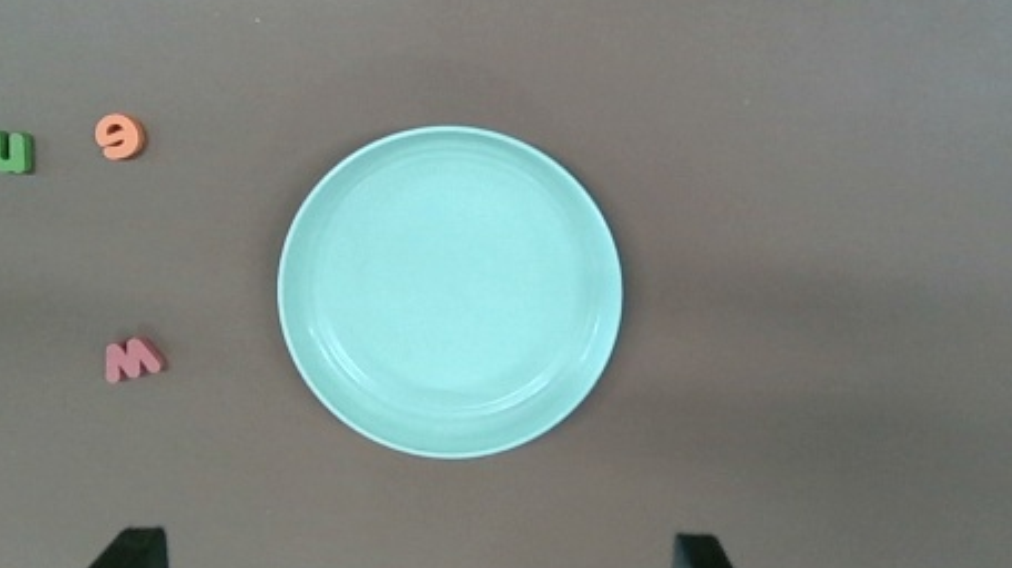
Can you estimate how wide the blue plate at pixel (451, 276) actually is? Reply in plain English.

The real width of the blue plate at pixel (451, 276) is roughly 198 mm.

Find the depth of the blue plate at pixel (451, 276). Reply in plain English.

The camera sees the blue plate at pixel (451, 276) at a depth of 513 mm.

